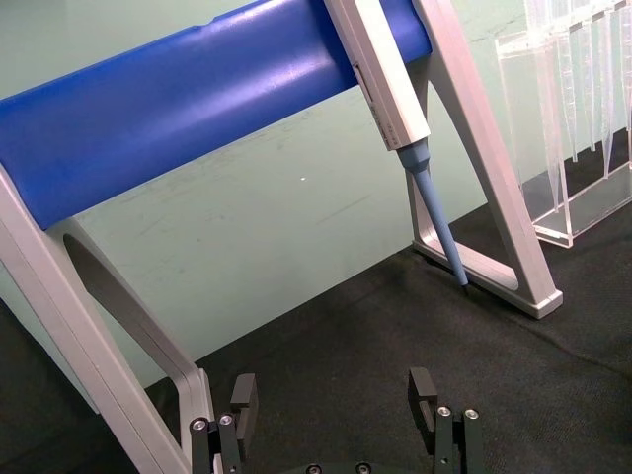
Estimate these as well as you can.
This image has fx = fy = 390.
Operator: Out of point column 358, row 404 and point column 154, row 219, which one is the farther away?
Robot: point column 154, row 219
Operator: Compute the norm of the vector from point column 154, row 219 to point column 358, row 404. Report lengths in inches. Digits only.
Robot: 19.4
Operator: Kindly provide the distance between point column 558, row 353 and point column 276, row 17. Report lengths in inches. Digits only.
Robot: 11.1
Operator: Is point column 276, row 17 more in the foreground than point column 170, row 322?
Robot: Yes.
